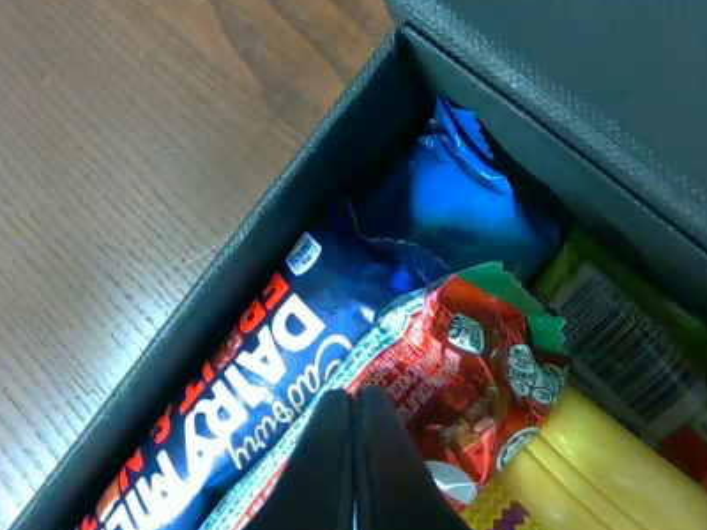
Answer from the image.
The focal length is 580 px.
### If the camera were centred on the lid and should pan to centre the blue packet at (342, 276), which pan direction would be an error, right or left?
Right.

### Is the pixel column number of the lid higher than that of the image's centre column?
Yes.

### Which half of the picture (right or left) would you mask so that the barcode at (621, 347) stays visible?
Left.

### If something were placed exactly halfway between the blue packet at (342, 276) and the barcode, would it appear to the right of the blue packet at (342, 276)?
Yes.

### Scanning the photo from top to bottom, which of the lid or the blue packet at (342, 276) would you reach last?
The blue packet.

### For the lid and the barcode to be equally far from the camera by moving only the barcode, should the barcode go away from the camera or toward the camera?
Toward the camera.

